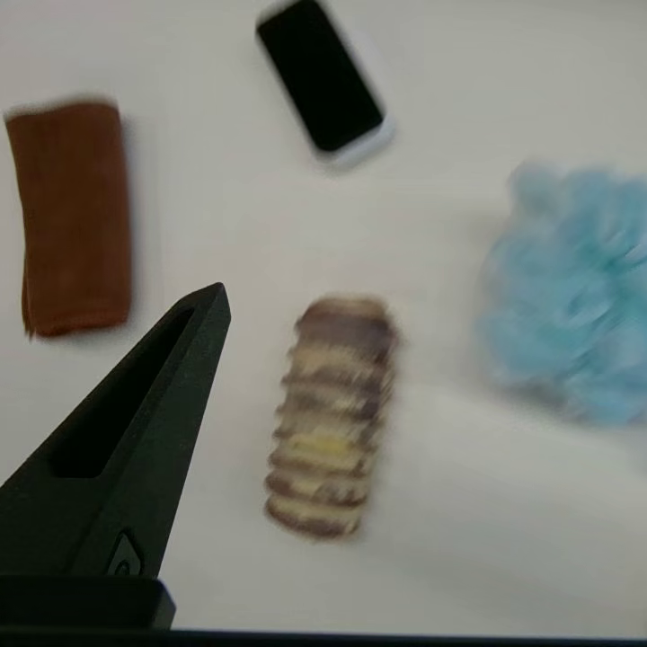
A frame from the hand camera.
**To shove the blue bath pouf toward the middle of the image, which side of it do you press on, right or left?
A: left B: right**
B

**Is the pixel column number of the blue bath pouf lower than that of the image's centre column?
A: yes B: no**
B

